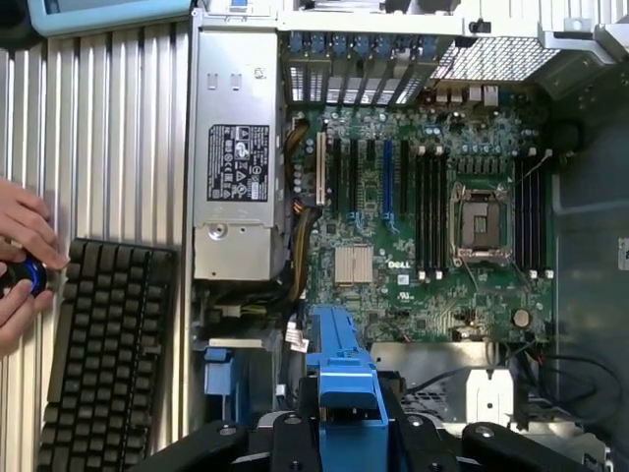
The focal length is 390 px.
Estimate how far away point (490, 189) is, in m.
0.48
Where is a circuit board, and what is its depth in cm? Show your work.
Position in the image: (430, 241)
Endpoints: (417, 105), (430, 340)
Apparent size = sqrt((430 - 417)^2 + (340 - 105)^2) = 235 px
Physical size: about 29.1 cm
Depth = focal length * physical size / apparent size = 390 * 29.1 / 235 = 48.3 cm
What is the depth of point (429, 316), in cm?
47.1
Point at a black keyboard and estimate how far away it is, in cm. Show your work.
Position in the image: (119, 290)
Endpoints: (54, 352), (159, 369)
Apparent size = sqrt((159 - 54)^2 + (369 - 352)^2) = 106 px
Physical size: about 12.5 cm
Depth = focal length * physical size / apparent size = 390 * 12.5 / 106 = 46.0 cm
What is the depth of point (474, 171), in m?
0.47
